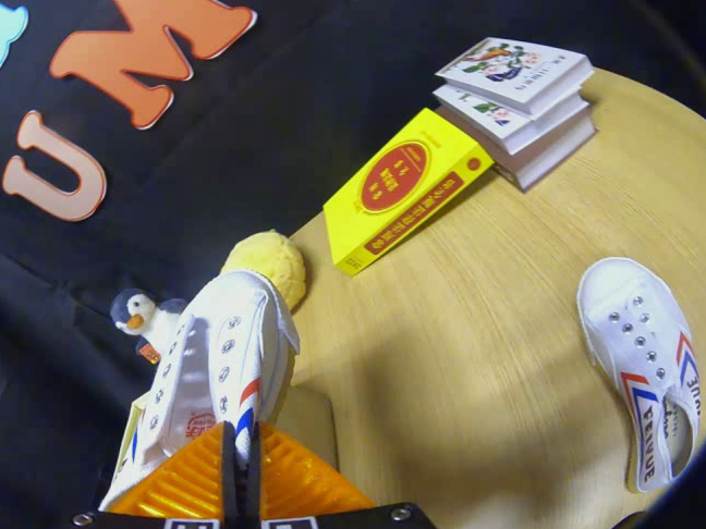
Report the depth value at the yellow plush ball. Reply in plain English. The camera sees the yellow plush ball at a depth of 511 millimeters.
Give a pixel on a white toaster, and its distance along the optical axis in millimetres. I don't see any white toaster in this image.
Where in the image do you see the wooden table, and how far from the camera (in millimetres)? [466, 360], 330 millimeters
